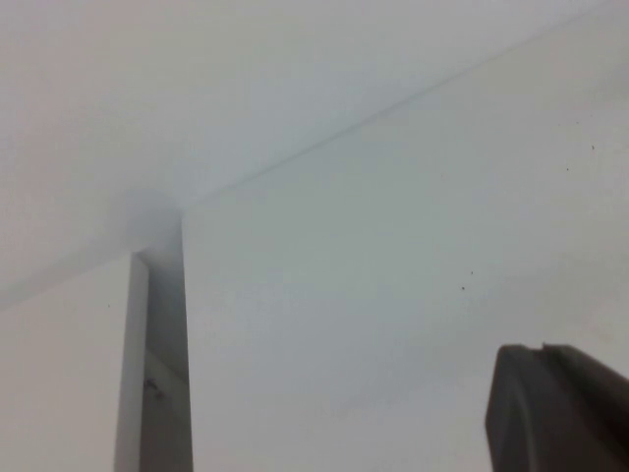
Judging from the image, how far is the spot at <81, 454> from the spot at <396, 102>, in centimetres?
40.4 centimetres
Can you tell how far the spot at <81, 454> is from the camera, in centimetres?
42.0 centimetres
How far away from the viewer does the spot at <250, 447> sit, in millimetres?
371 millimetres
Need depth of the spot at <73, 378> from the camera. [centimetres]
47.8 centimetres
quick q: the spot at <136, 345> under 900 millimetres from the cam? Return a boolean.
true
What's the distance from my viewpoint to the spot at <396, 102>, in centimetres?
57.3 centimetres
